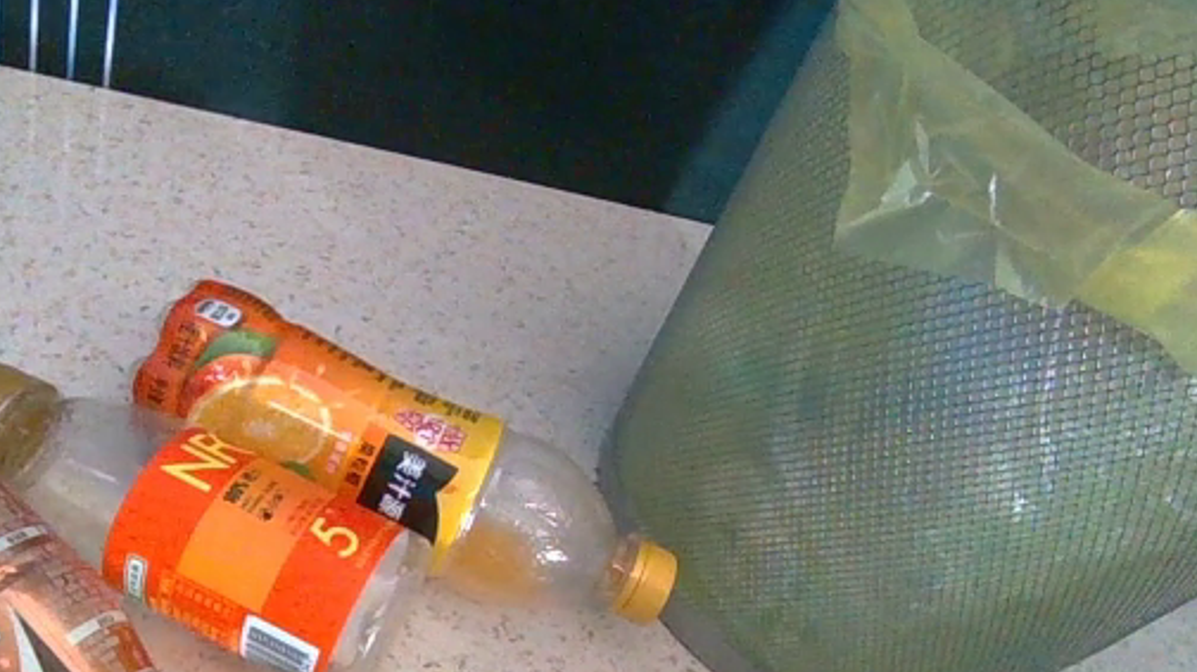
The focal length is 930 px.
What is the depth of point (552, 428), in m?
0.45
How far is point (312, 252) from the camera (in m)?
0.47
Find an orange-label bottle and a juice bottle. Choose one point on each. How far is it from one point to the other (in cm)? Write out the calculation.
Orange-label bottle: pixel (226, 542), depth ≈ 26.8 cm
Juice bottle: pixel (516, 521), depth ≈ 32.4 cm
Offset in the image plane ≈ 8.5 cm
Depth offset = 32.4 − 26.8 = 5.6 cm
Total distance = √(offset in the image plane² + depth offset²) = √(8.5² + 5.6²) = 10.2 cm
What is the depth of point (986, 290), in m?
0.25
